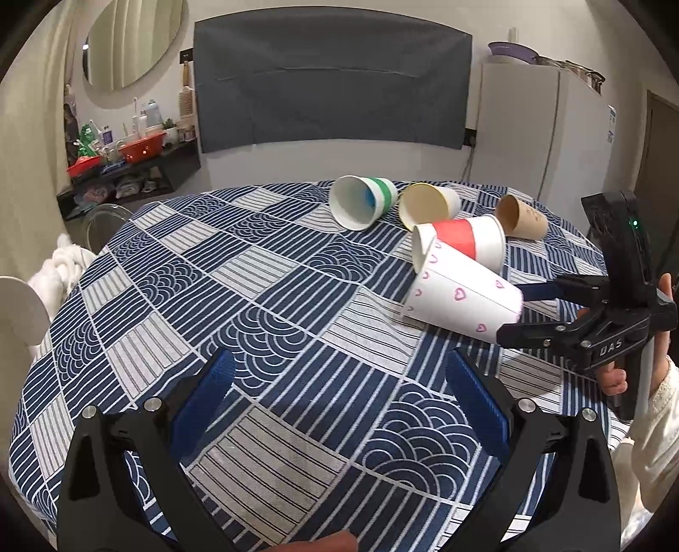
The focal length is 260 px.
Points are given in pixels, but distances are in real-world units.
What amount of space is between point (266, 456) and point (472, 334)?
0.567 ft

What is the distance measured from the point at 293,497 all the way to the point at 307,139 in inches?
42.26

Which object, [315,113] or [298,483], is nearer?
[298,483]

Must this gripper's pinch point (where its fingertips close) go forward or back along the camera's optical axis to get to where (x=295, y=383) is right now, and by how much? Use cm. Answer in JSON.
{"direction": "forward", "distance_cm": 4.3}

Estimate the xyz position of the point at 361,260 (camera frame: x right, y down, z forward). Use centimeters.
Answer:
(2.6, -1.8, 29.6)

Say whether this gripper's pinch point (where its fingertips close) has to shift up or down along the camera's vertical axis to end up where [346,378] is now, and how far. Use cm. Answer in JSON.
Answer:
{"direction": "down", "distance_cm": 3.9}

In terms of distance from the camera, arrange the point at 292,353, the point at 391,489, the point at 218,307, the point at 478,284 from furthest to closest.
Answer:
the point at 218,307
the point at 292,353
the point at 478,284
the point at 391,489

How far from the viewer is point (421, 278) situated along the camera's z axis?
17.6 cm

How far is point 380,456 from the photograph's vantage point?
0.132 meters

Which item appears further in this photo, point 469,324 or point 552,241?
point 552,241

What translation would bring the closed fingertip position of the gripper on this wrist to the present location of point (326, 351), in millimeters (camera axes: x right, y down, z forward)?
(-9, 23, 67)

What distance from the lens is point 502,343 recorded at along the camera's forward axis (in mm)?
155

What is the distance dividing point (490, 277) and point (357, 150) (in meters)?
0.971

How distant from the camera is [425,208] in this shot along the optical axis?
1.082 ft

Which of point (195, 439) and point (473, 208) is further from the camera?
point (473, 208)

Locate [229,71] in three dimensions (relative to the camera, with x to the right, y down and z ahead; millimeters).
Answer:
(-418, -785, 707)

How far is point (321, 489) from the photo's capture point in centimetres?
11.5

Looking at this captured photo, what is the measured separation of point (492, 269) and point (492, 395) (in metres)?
0.198

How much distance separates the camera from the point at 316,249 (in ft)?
1.012

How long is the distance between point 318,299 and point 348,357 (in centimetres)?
6.9

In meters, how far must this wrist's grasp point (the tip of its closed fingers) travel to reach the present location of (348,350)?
0.073

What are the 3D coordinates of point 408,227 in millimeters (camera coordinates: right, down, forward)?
(99, -69, 353)

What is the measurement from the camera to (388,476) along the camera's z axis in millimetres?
121

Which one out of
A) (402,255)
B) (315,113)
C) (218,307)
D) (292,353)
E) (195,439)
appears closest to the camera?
(195,439)

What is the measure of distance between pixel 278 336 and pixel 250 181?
98.2 centimetres

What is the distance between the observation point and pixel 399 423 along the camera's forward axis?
15.1cm

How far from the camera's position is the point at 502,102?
2.466ft
